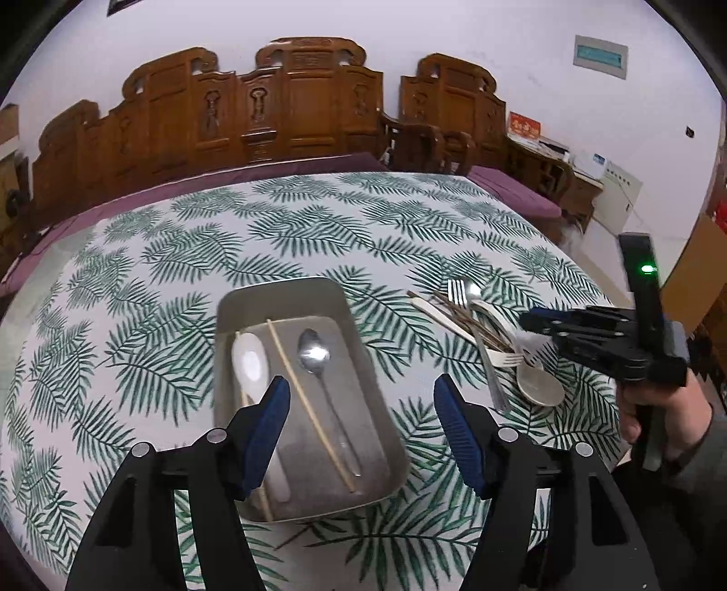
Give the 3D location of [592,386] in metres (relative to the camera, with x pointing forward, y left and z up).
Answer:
(0.258, -0.294, -0.099)

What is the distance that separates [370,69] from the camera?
3.291 ft

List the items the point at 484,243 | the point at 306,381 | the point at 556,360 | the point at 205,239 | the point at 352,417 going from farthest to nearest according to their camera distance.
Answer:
the point at 484,243
the point at 205,239
the point at 556,360
the point at 306,381
the point at 352,417

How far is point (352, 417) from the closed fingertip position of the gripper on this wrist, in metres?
0.115

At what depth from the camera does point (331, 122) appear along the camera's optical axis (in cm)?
109.9

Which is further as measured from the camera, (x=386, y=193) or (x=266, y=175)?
(x=266, y=175)

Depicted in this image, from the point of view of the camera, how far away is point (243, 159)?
1.065 metres

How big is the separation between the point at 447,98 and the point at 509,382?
1.532 metres

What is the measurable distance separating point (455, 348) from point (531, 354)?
0.338 ft

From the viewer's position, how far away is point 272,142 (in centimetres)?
106.6

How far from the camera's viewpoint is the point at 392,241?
439 mm

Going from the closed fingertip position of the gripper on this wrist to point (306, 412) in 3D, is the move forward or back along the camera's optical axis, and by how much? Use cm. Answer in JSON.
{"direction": "forward", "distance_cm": 9.7}

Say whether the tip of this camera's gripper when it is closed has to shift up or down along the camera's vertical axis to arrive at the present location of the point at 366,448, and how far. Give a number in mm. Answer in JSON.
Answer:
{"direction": "down", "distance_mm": 79}

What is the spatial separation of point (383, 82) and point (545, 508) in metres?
1.609

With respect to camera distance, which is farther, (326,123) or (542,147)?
(542,147)

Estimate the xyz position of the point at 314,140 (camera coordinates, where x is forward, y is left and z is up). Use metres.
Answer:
(1.119, 0.225, 0.787)

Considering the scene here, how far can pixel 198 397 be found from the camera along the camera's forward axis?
0.224 meters

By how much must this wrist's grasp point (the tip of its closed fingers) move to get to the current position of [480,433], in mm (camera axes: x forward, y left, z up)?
(-50, -39, -6)

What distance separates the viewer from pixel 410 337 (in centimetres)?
30.0

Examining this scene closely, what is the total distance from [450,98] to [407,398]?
5.190 feet

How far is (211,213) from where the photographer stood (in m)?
0.485

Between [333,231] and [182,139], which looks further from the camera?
[182,139]

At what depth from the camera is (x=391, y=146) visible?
1102mm

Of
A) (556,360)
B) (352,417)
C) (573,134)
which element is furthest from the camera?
(573,134)

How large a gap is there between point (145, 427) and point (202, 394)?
0.074 meters

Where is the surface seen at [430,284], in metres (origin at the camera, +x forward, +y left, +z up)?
(0.369, -0.090, 0.034)

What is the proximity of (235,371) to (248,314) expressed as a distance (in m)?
0.066
